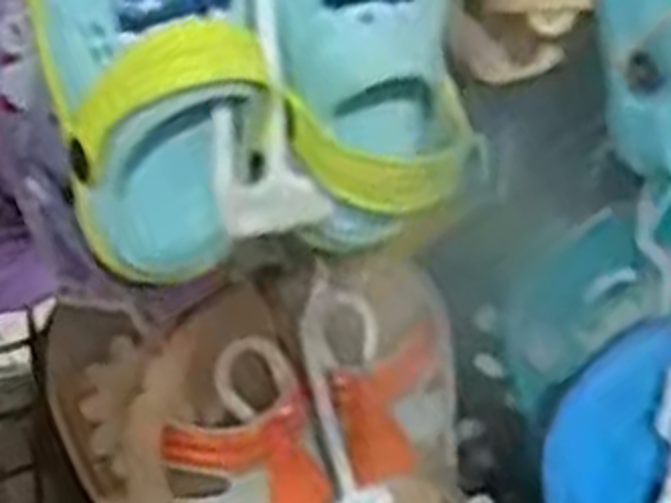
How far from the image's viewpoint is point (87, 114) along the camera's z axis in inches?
15.89

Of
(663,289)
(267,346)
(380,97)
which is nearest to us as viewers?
(380,97)

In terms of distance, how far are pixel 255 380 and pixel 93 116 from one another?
0.258m

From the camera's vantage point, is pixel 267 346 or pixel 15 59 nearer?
pixel 15 59

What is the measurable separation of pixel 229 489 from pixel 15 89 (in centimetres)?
24.1

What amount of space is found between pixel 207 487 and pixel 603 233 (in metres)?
0.213

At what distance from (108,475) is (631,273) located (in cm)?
25.8

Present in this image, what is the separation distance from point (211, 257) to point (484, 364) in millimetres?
305

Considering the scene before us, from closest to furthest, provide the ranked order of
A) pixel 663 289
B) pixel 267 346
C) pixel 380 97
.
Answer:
pixel 380 97
pixel 267 346
pixel 663 289

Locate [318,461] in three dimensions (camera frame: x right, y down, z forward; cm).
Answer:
(-0.8, 9.2, 64.6)

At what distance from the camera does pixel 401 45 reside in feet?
1.445

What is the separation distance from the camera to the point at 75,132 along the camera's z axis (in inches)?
16.03

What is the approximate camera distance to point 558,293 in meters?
0.688

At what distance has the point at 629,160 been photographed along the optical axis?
54.0 centimetres

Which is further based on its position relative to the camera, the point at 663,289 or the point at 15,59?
the point at 663,289

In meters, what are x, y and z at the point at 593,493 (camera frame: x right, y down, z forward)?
(0.114, 0.108, 0.664)

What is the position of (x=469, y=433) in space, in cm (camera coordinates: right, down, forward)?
(7.4, 10.1, 82.5)

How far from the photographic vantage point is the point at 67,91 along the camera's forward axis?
414 mm

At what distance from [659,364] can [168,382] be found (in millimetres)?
209

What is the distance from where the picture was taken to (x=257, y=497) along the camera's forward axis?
0.636 meters

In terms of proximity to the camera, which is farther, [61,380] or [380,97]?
[61,380]

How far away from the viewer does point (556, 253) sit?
0.700 m

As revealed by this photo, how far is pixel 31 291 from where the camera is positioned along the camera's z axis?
54.2 cm
